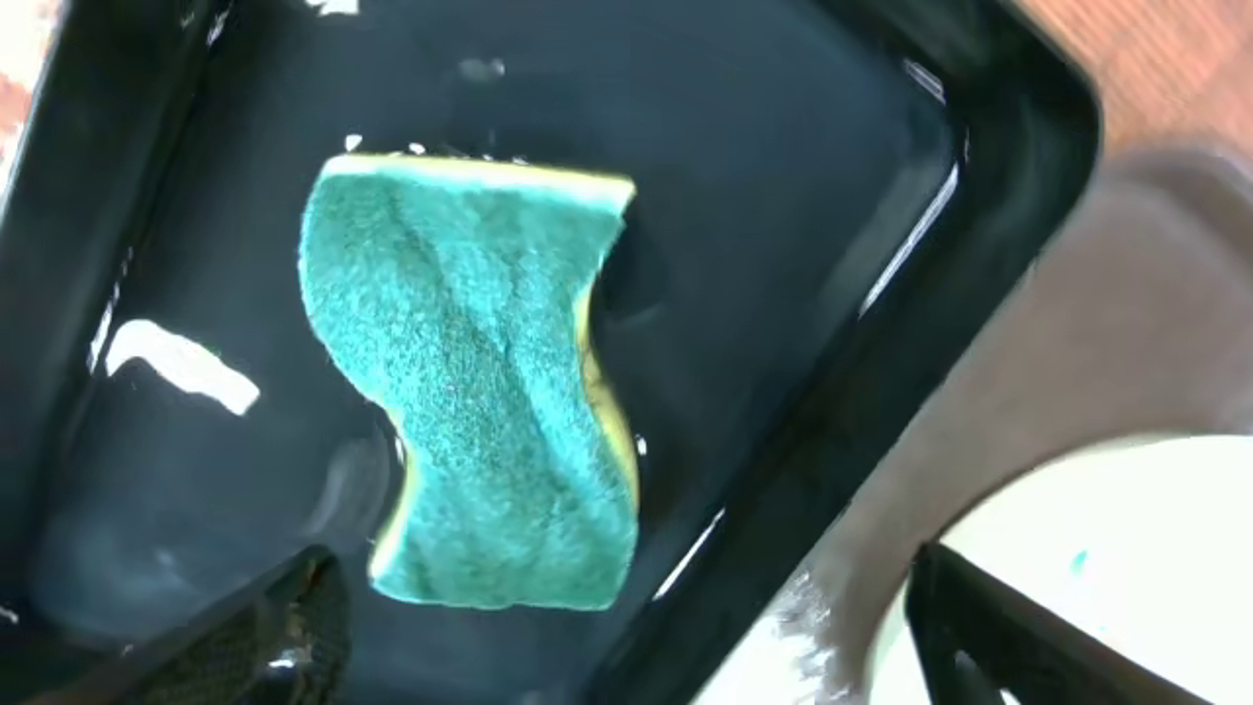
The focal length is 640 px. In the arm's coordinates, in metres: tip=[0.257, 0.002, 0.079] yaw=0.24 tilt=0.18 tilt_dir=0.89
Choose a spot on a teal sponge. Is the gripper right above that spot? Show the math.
Teal sponge: pixel (455, 245)
Spot straight below the gripper: (586, 404)
Error right in the picture ≈ -0.027 m
Error up in the picture ≈ 0.040 m
Picture right, in the arm's axes = (cos(yaw), sin(yaw)) = (cos(0.24), sin(0.24)) = (0.971, 0.238)
Picture up, in the arm's axes = (-sin(yaw), cos(yaw)) = (-0.238, 0.971)
Move = error right × picture right + error up × picture up = -0.027 × (0.971, 0.238) + 0.040 × (-0.238, 0.971) = (-0.036, 0.032) m
New position = tip + move = (0.257, 0.002) + (-0.036, 0.032) = (0.221, 0.034) m
Distance to move = √((-0.036)² + 0.032²) = 0.048 m
Lined up (within 0.02 m)? 0.048 ≥ 0.02, so no
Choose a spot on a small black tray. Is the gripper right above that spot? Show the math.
Small black tray: pixel (854, 140)
Spot straight below the gripper: (586, 404)
Error right in the picture ≈ 0.074 m
Error up in the picture ≈ 0.061 m
Picture right, in the arm's axes = (cos(yaw), sin(yaw)) = (cos(0.24), sin(0.24)) = (0.971, 0.238)
Picture up, in the arm's axes = (-sin(yaw), cos(yaw)) = (-0.238, 0.971)
Move = error right × picture right + error up × picture up = 0.074 × (0.971, 0.238) + 0.061 × (-0.238, 0.971) = (0.057, 0.077) m
New position = tip + move = (0.257, 0.002) + (0.057, 0.077) = (0.314, 0.079) m
Distance to move = √(0.057² + 0.077²) = 0.096 m
Lined up (within 0.02 m)? 0.096 ≥ 0.02, so no
